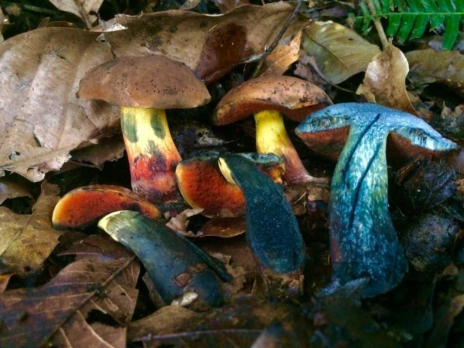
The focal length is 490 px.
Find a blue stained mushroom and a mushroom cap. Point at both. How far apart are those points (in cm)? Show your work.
Blue stained mushroom: at (366, 190), depth ≈ 26.6 cm
Mushroom cap: at (144, 84), depth ≈ 26.8 cm
Offset across the image ≈ 13.3 cm
Depth offset = 26.8 - 26.6 = 0.2 cm
Straight-line distance = √(offset across the image² + depth offset²) = √(13.3² + 0.2²) = 13.3 cm
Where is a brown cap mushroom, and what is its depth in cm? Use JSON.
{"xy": [147, 113], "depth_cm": 30.4}
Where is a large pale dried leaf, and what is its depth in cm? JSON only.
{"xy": [205, 35], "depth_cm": 32.9}
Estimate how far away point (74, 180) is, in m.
0.320
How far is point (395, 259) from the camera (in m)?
0.240
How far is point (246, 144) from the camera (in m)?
0.354
